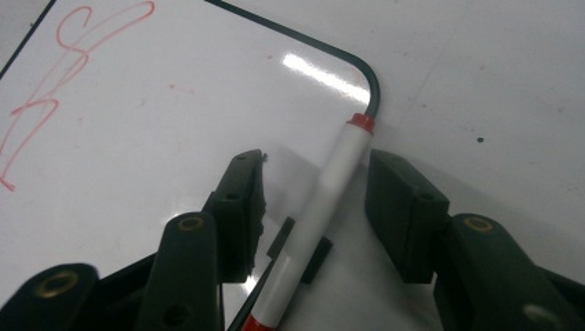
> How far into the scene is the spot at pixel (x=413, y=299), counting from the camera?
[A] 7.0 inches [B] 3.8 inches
B
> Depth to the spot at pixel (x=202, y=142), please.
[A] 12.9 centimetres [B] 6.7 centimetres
A
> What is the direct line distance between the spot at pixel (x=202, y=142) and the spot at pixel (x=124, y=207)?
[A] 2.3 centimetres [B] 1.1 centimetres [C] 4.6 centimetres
C
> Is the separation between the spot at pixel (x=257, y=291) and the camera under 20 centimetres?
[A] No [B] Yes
B
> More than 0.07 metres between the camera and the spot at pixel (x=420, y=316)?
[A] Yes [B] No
A
